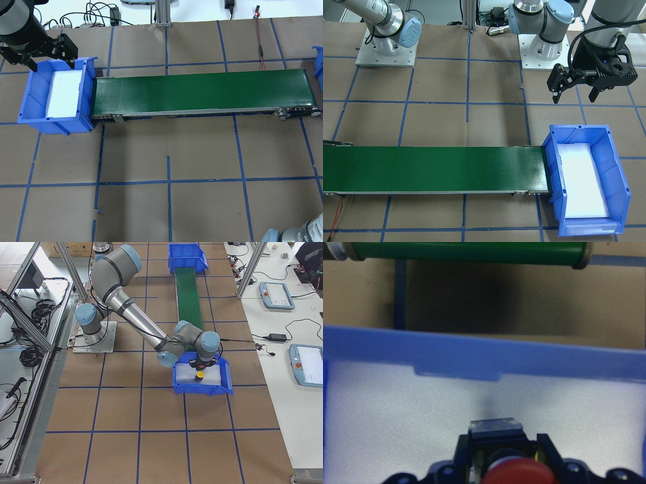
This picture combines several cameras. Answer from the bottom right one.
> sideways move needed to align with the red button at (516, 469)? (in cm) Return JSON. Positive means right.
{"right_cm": 0.4}
